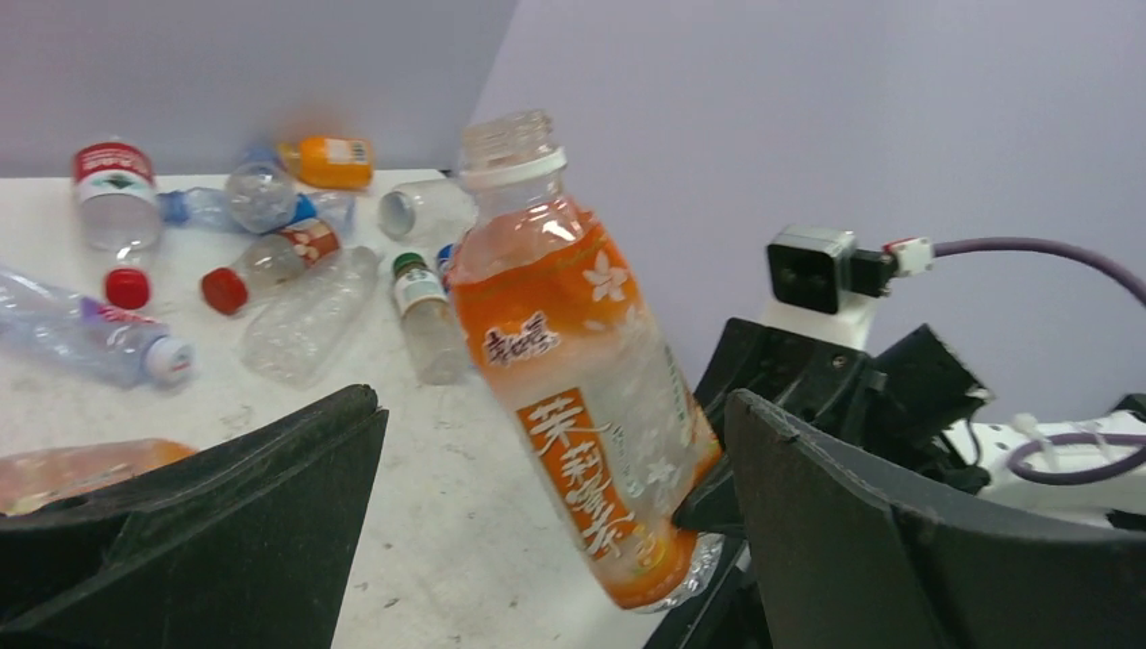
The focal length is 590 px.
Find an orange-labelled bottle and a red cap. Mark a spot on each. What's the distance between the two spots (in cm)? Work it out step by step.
Orange-labelled bottle: pixel (327, 162), depth ≈ 74.6 cm
Red cap: pixel (125, 283), depth ≈ 46.7 cm
Difference across the image ≈ 18.4 cm
Depth difference = 74.6 - 46.7 = 27.9 cm
Distance = √(difference across the image² + depth difference²) = √(18.4² + 27.9²) = 33.4 cm
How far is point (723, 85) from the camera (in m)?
0.745
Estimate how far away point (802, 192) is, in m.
0.723
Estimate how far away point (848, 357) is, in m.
0.278
